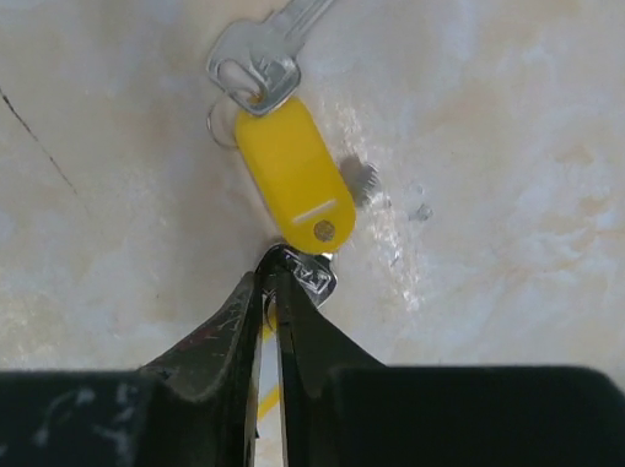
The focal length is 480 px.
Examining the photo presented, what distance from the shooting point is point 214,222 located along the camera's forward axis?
14.5 cm

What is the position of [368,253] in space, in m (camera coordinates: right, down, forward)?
(0.018, 0.006, 0.155)

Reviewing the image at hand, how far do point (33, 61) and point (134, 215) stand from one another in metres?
0.05

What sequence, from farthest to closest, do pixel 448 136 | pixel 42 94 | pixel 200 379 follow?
pixel 448 136 → pixel 42 94 → pixel 200 379

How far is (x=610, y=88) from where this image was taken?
15.1 centimetres

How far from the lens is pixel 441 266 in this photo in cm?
16.0

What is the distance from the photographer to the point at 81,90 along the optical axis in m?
0.13

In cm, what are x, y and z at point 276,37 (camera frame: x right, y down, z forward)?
(-1.0, -5.5, 13.1)

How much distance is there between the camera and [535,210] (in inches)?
6.28

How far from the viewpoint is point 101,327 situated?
0.15 meters

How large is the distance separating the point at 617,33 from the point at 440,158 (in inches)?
2.52

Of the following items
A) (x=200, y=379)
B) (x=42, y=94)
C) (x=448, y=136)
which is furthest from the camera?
(x=448, y=136)

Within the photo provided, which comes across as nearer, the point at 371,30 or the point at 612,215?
the point at 371,30

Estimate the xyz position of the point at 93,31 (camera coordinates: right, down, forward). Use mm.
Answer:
(-59, -55, 125)

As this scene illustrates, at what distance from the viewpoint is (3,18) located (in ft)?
0.40

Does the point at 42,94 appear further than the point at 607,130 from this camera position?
No

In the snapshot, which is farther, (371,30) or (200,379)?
(371,30)

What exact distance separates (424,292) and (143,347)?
94 millimetres

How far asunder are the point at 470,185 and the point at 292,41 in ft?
0.23

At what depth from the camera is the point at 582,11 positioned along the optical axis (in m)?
0.14

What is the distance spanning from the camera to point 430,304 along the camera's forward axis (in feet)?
0.54

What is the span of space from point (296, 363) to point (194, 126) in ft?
0.27

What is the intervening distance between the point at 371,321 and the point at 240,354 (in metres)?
0.09
